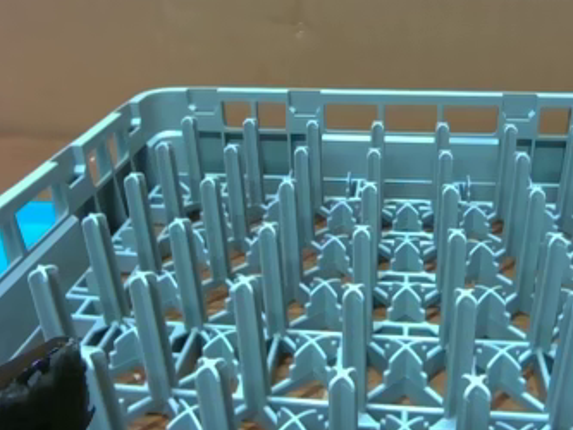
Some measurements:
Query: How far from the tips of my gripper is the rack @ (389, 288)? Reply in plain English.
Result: About 0.286 metres from the rack @ (389, 288).
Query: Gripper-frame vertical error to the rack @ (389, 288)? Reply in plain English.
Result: You'd move 0.160 metres down.
